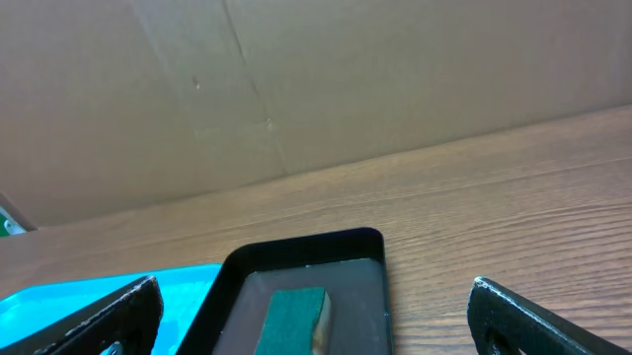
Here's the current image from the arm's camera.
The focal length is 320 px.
pre-approach fingertip alignment for the green-faced yellow sponge (centimeters):
left 1.6; down 16.0
the green-faced yellow sponge approach-axis distance ahead of gripper (centimeters):
11.9
the black tray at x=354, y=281 offset from the fingertips along pointing direction (centimeters):
19.7
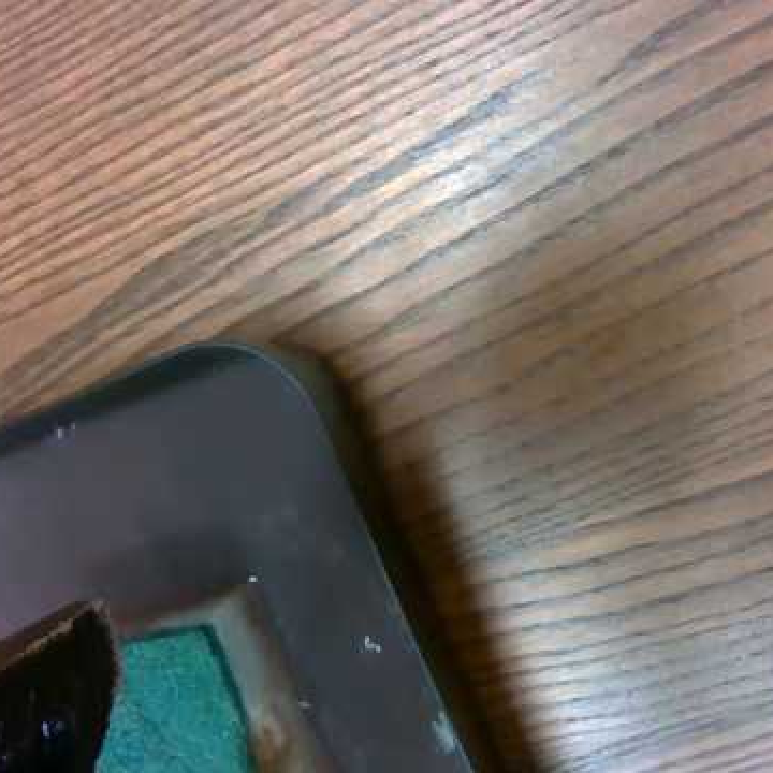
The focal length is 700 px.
pre-approach fingertip alignment for the dark green sponge (centimeters):
left 7.7; down 10.0
the dark green sponge approach-axis distance ahead of gripper (centimeters):
6.8
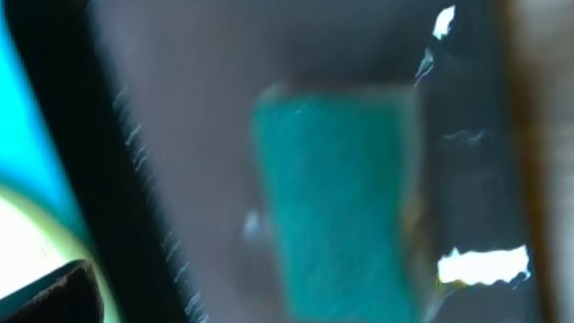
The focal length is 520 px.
the dark green sponge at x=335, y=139 approach-axis distance ahead of gripper (centimeters):
8.2
